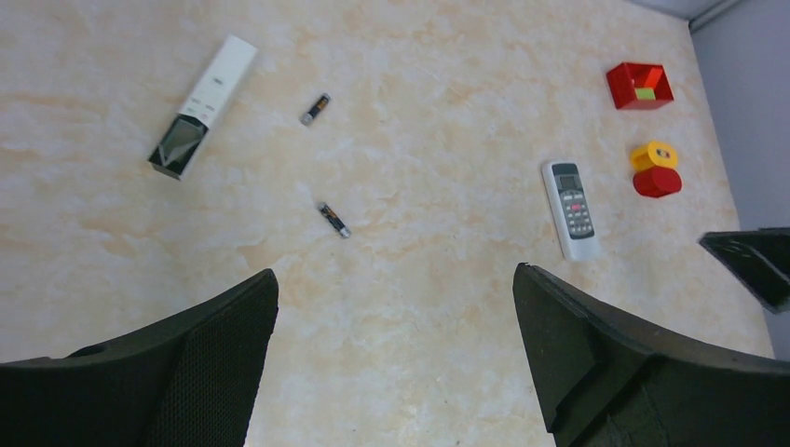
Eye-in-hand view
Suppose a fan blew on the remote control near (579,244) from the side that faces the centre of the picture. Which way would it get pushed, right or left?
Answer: right
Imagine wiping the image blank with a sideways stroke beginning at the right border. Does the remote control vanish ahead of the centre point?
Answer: yes
